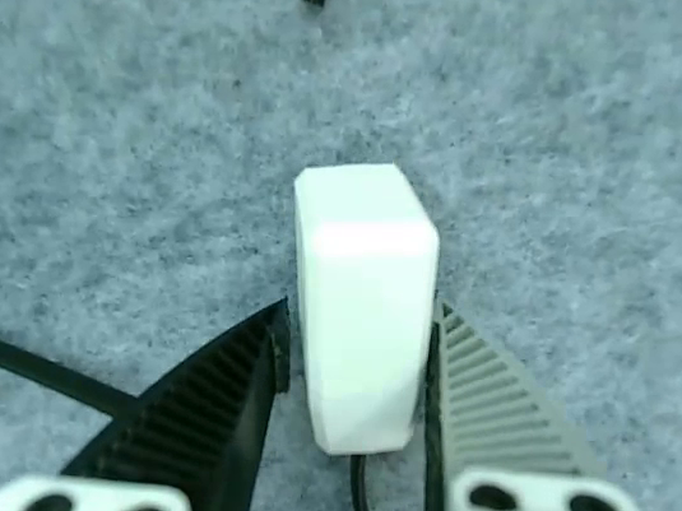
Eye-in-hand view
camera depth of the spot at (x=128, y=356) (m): 0.13
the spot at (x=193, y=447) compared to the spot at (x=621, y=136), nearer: spot at (x=193, y=447)
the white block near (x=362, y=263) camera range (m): 0.09
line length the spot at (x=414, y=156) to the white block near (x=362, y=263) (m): 0.03
